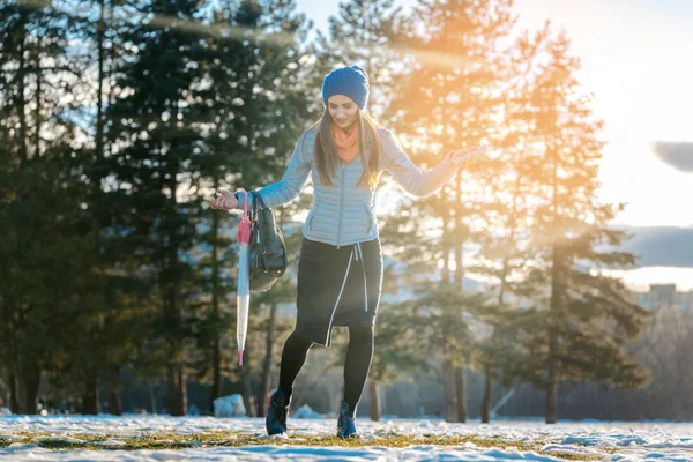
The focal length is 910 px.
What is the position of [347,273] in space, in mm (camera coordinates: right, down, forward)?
(4, 280, 6078)

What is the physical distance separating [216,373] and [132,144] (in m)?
8.01

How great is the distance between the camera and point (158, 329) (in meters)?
28.8

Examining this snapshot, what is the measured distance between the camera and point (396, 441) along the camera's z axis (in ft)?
19.5

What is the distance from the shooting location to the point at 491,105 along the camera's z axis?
26.1 metres

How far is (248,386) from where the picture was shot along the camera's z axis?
30.6 m

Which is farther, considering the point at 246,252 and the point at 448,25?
the point at 448,25

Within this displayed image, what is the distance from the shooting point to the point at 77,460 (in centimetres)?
405

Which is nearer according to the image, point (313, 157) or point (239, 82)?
point (313, 157)

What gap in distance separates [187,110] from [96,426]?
22325 mm

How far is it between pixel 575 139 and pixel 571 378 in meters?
7.90

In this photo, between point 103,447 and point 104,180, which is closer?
point 103,447

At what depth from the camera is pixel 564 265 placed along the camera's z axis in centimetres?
2920

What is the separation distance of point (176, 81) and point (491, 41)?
32.7ft

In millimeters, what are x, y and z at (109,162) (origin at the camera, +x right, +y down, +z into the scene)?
(-7462, -2161, 28750)

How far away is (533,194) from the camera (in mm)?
28266

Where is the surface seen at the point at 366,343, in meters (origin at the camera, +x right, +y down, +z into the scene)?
(0.13, 0.75, 6.08)

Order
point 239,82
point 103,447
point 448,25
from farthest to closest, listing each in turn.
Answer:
point 239,82 > point 448,25 > point 103,447

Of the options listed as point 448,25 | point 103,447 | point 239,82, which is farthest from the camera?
point 239,82

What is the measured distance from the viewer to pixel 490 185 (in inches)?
1061

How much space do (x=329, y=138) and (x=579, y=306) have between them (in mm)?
24676

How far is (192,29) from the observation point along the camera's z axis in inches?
1204

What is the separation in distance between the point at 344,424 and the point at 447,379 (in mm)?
21511
